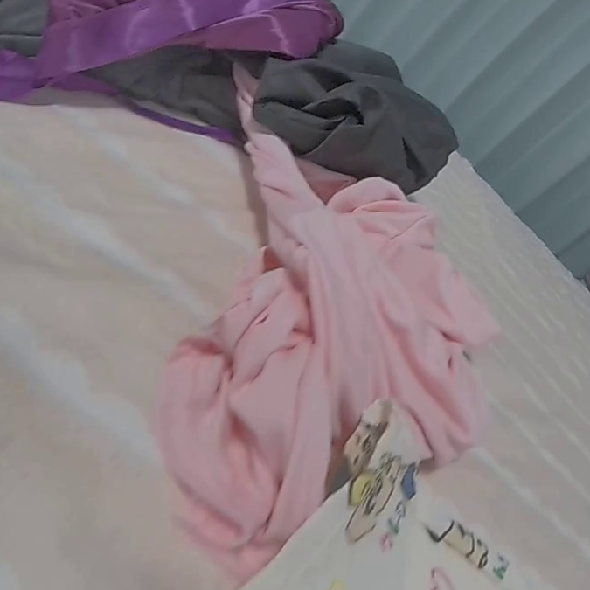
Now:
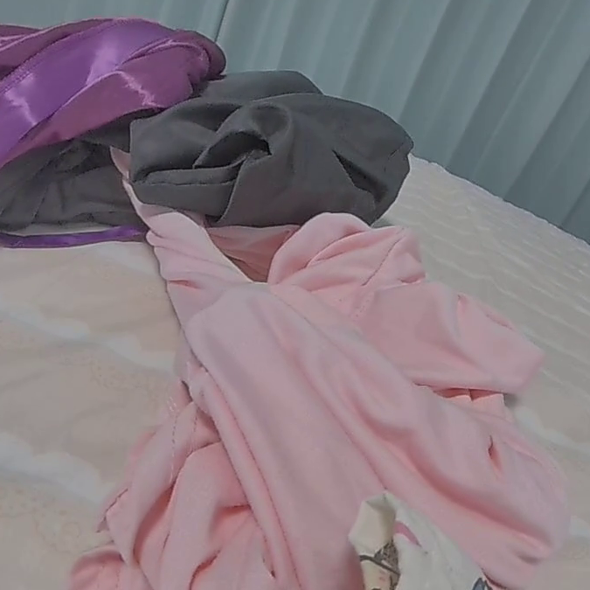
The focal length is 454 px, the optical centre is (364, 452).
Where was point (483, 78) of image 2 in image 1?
[537, 99]
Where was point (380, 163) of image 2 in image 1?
[428, 153]
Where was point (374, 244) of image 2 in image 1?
[405, 213]
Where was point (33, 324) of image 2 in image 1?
[151, 179]
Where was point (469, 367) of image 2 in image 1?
[447, 318]
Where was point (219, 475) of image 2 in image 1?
[298, 310]
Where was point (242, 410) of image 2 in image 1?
[324, 279]
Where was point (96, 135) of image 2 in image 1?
[230, 53]
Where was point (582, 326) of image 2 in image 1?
[539, 335]
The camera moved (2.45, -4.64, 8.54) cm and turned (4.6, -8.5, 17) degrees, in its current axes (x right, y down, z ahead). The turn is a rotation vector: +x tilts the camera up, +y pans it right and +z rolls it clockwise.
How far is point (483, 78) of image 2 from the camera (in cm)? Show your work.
Same point in image 1: (537, 99)
Lens distortion: too large to triangulate
Depth by eye ≈ 97.5 cm
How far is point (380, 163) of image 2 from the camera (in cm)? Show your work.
Same point in image 1: (428, 153)
Lens distortion: too large to triangulate
Depth by eye ≈ 30.9 cm
